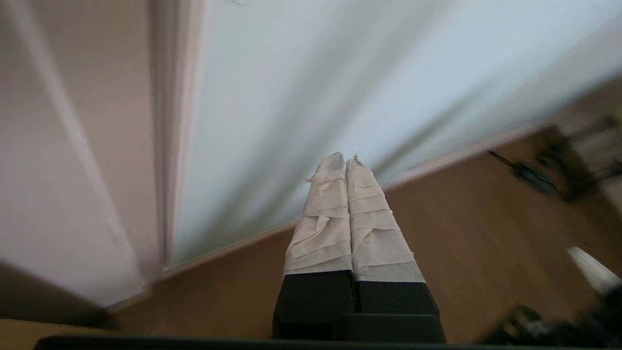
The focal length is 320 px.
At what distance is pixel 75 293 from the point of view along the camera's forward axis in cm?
40.1

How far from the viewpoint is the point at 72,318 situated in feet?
1.617

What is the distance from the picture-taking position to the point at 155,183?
0.269 metres

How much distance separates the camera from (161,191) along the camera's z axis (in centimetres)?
28.5

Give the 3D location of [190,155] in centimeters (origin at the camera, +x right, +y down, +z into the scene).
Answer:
(-11.1, -2.1, 28.5)

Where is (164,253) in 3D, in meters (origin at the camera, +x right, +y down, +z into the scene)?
(-0.216, 0.108, 0.457)

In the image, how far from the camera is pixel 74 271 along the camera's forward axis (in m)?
0.338

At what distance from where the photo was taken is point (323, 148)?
444mm

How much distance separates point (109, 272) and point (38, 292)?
0.070m

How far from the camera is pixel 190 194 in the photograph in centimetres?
35.7

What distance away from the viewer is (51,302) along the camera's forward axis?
386 millimetres

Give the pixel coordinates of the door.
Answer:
(291, 97)
